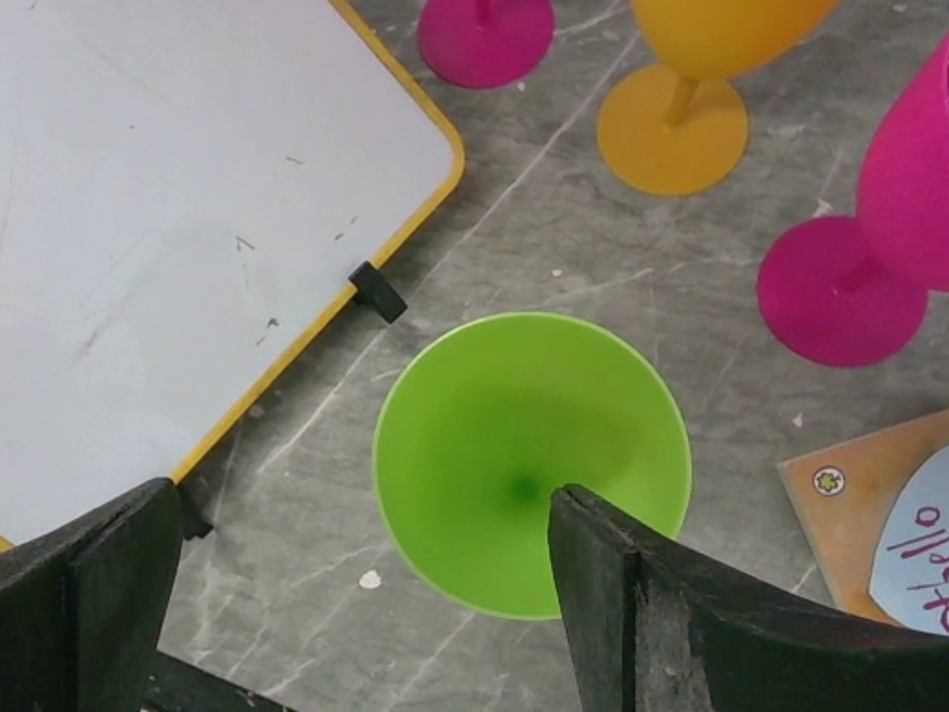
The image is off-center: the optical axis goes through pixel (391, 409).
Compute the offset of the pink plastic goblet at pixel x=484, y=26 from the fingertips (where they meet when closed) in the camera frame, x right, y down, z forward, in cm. (5.4, -22.8, 24.3)
